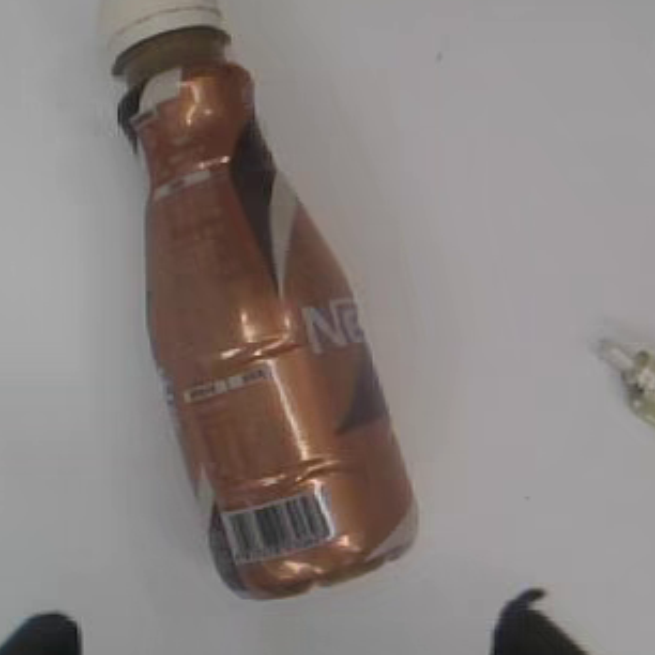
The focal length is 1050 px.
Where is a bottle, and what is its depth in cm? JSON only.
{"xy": [255, 332], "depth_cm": 25.9}
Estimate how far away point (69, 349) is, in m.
0.309
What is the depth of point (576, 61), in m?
0.322
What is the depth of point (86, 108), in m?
0.309
